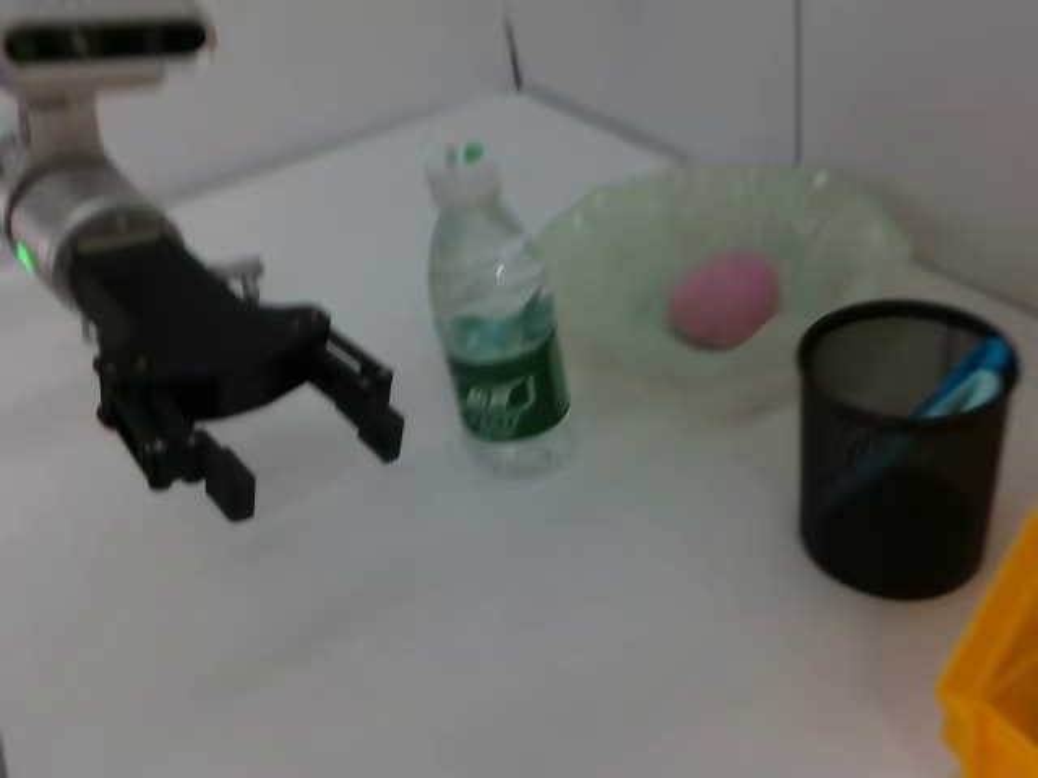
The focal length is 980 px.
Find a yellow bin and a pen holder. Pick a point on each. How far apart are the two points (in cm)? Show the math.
Yellow bin: at (990, 684), depth ≈ 31.5 cm
Pen holder: at (896, 482), depth ≈ 38.7 cm
Offset in the image plane ≈ 5.8 cm
Depth offset = 38.7 - 31.5 = 7.2 cm
Total distance = √(offset in the image plane² + depth offset²) = √(5.8² + 7.2²) = 9.2 cm
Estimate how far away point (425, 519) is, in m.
0.510
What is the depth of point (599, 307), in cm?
59.9
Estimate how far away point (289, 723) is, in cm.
42.2
